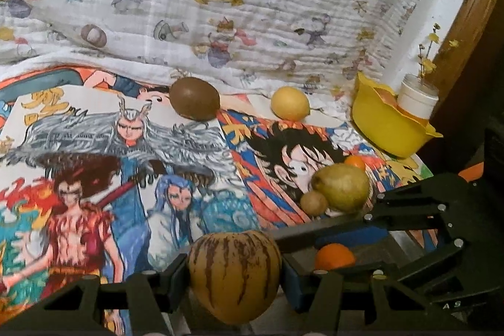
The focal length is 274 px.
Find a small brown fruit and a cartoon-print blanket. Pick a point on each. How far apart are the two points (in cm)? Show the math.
Small brown fruit: pixel (313, 202), depth ≈ 27.1 cm
Cartoon-print blanket: pixel (195, 4), depth ≈ 29.2 cm
Gap across the image ≈ 28.8 cm
Depth gap = 29.2 - 27.1 = 2.1 cm
Total distance = sqrt(gap across the image^2 + depth gap^2) = sqrt(28.8^2 + 2.1^2) = 28.9 cm
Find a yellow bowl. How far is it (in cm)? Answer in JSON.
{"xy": [385, 122], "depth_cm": 44.5}
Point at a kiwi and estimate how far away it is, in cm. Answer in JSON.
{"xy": [194, 98], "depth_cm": 30.6}
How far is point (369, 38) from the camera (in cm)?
43.6
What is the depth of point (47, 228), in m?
0.157
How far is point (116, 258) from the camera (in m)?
0.170
